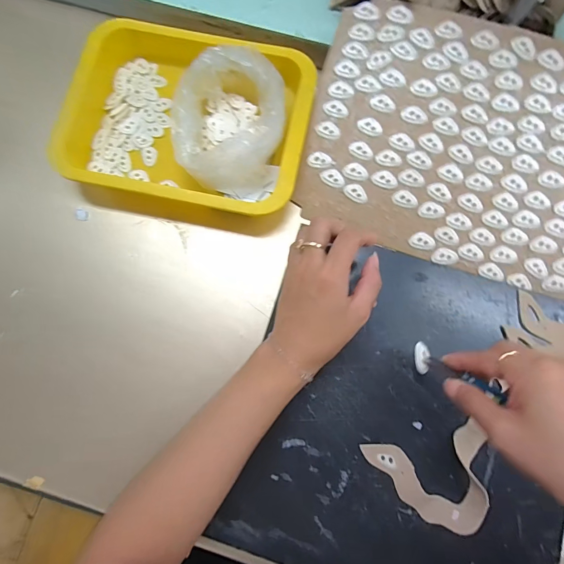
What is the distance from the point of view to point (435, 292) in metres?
0.345

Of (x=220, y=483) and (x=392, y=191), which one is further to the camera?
(x=392, y=191)

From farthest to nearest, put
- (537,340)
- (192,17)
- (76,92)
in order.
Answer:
(192,17), (76,92), (537,340)

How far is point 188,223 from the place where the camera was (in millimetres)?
385

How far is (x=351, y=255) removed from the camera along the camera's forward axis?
10.65 inches

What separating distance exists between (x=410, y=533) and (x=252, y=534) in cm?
13.8

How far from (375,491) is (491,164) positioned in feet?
1.109

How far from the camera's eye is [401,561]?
0.296 metres

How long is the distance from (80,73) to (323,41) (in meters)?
0.265

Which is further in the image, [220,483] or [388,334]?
[388,334]

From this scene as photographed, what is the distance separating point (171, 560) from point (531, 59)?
0.543m

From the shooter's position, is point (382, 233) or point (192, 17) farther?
point (192, 17)

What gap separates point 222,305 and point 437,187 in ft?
0.850

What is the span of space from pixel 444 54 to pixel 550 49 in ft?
0.327

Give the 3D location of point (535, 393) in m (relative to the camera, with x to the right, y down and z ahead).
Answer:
(0.154, 0.068, 0.209)

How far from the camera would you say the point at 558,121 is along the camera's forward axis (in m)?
0.345

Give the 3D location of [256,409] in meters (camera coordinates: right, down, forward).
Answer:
(-0.021, 0.104, 0.281)

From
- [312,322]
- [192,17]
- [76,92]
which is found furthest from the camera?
[192,17]

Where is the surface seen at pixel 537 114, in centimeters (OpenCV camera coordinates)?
(25.6, -16.7, 34.5)

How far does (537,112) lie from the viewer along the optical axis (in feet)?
1.133

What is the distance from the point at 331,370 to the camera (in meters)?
0.329

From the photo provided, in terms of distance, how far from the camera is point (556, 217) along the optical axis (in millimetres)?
354

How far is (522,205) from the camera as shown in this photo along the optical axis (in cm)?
35.7
